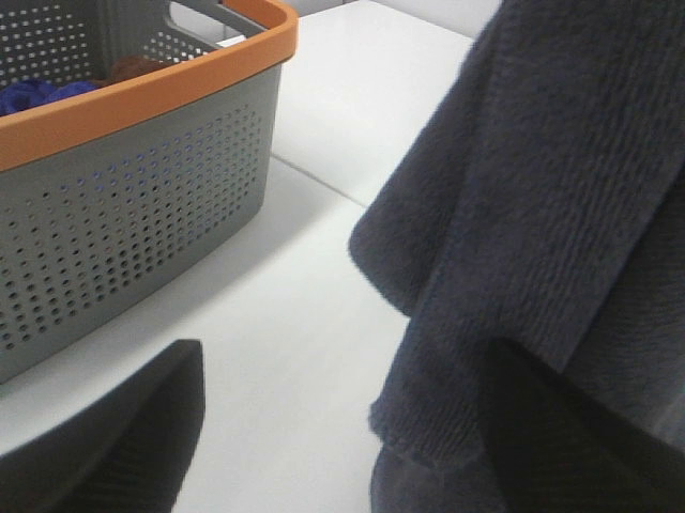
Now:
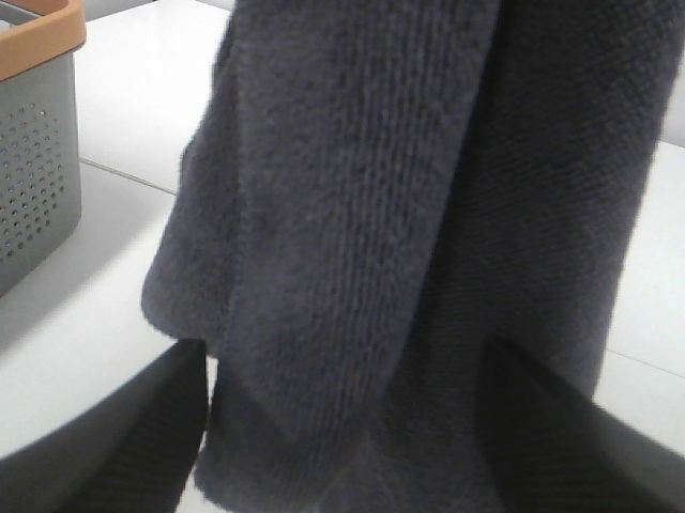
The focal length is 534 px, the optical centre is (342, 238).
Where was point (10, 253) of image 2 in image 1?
[207, 230]
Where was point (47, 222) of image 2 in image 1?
[238, 207]
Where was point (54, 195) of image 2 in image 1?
[247, 183]
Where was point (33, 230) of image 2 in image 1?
[227, 212]
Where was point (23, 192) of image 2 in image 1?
[226, 180]
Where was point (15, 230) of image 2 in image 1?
[214, 211]
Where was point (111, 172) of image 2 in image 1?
[291, 167]
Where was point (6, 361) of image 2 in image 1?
[192, 321]
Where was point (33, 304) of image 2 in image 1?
[217, 275]
